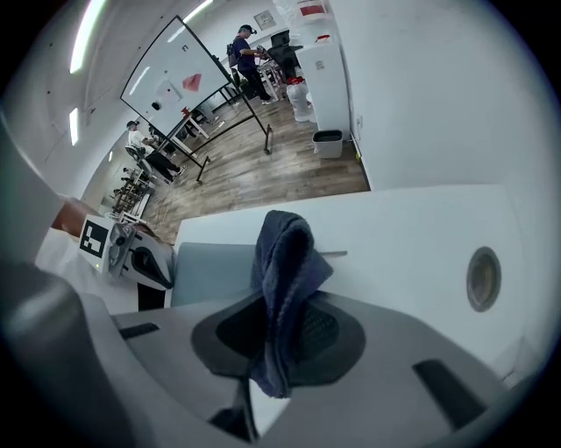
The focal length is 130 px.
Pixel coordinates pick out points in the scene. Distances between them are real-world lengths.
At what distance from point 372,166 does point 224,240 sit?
89.0 cm

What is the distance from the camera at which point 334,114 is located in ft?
2.746

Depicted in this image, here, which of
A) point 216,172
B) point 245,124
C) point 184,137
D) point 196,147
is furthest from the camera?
point 184,137

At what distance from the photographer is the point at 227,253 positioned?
15.9 centimetres

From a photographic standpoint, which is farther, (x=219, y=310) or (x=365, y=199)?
(x=365, y=199)

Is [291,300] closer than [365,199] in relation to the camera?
Yes

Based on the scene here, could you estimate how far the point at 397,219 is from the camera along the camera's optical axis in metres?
0.105

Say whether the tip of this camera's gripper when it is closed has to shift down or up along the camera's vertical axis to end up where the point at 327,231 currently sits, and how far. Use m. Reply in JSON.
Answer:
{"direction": "up", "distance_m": 0.043}

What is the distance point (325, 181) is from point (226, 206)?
1005 millimetres

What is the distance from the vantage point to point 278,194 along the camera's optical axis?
3.732ft

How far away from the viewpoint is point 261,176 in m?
1.304

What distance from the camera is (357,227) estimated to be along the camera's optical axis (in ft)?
0.395

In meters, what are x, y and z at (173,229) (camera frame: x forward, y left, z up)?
(1.644, 1.579, -0.124)

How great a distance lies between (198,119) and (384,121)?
4.417m

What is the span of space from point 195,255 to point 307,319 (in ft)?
0.607

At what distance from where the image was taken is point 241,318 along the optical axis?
0.067m

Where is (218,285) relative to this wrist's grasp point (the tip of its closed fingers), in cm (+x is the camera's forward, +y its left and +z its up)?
(4.0, 7.1, -2.8)

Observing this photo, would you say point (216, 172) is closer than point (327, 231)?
No

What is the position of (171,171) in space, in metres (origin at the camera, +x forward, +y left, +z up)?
(2.316, 2.407, 1.109)

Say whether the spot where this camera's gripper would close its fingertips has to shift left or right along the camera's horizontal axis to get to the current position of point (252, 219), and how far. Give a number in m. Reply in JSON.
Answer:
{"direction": "left", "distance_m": 0.031}

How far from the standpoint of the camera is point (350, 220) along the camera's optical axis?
0.126 meters

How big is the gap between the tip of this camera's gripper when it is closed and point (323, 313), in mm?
51

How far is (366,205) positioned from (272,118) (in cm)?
220.2

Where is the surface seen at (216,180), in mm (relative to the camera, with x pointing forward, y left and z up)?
(1615, 861, 542)

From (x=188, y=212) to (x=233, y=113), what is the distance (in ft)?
7.995

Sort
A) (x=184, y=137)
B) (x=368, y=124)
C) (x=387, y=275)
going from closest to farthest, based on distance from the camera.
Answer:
(x=387, y=275)
(x=368, y=124)
(x=184, y=137)

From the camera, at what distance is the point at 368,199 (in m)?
0.125
